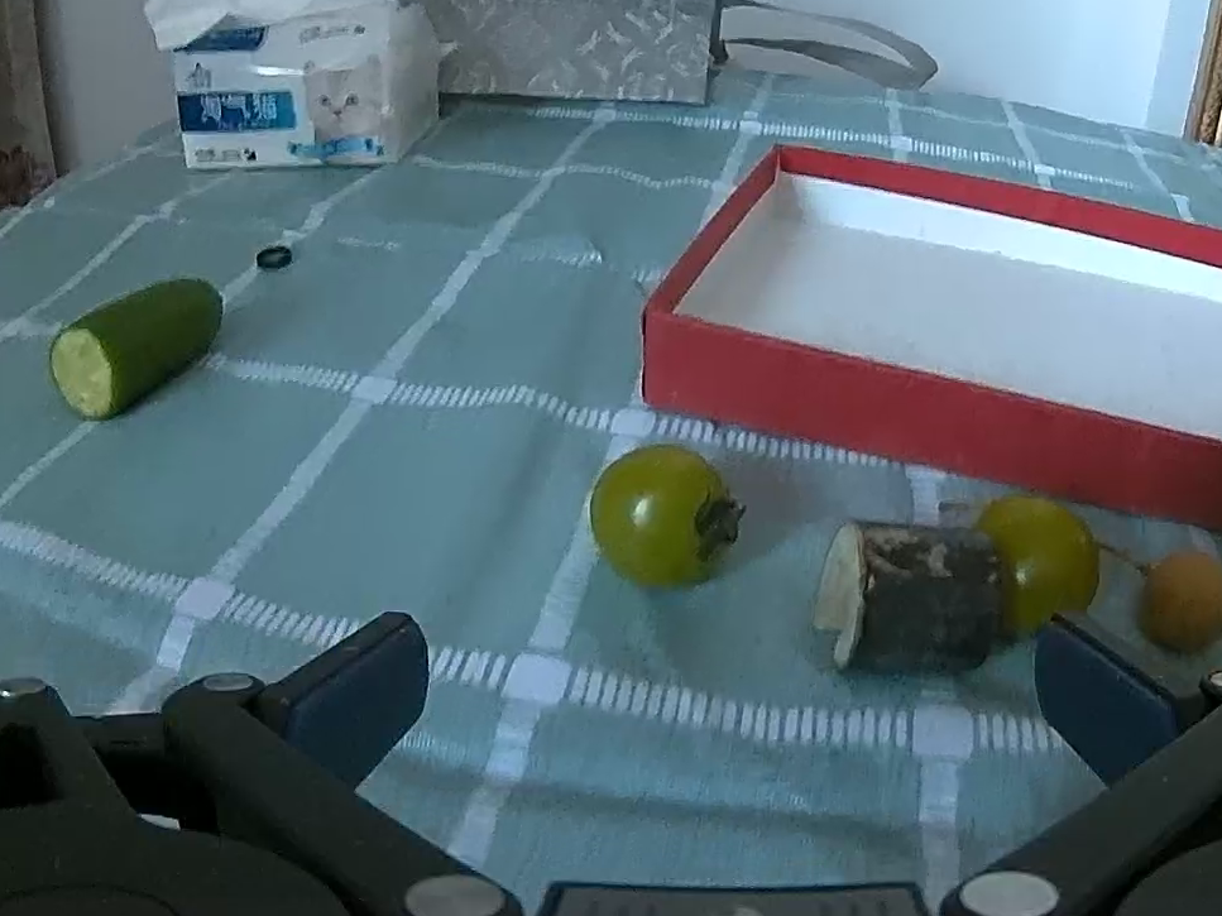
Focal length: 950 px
To sit at the horizontal centre of the frame, the tissue box at (339, 87) should move right.
depth from camera, the grey patterned paper bag at (564, 1) vs the green tomato at (662, 514): farther
The tissue box at (339, 87) is the target; the vertical direction the green tomato at (662, 514) needs to travel in the image is up.
